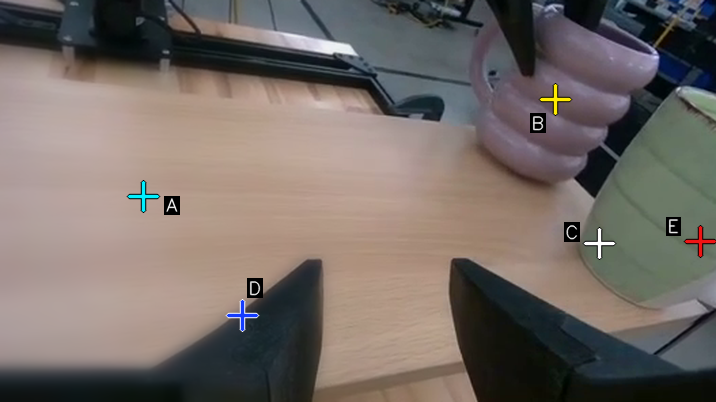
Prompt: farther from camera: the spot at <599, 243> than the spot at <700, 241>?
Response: yes

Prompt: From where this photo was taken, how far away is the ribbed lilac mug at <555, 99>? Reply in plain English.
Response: The depth is 0.286 m.

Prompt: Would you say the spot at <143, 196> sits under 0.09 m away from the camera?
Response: no

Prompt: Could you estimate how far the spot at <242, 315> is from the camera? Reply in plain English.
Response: 0.073 m from the camera.

